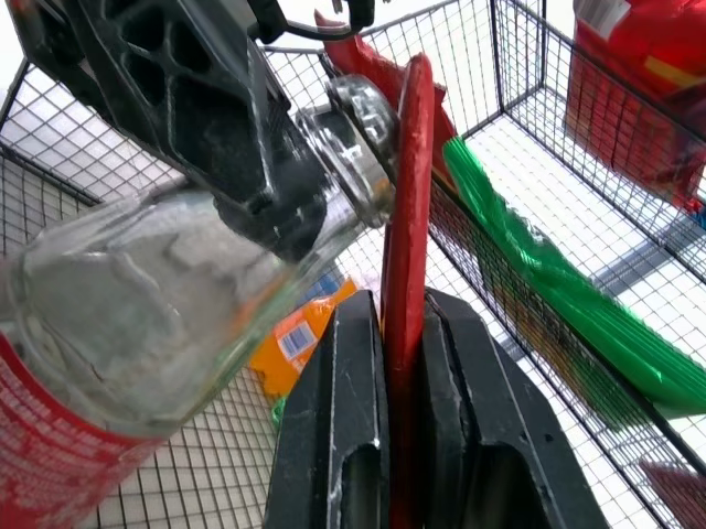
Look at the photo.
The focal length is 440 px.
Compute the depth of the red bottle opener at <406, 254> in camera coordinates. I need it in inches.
Estimated at 2.7 inches.
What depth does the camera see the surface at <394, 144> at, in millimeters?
Around 86 millimeters.
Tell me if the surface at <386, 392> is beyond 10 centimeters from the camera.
Nope
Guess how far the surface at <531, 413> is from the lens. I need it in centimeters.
It's roughly 6.2 centimeters from the lens.
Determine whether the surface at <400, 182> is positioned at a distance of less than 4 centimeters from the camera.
Nope
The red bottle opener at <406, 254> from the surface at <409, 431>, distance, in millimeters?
27 millimeters
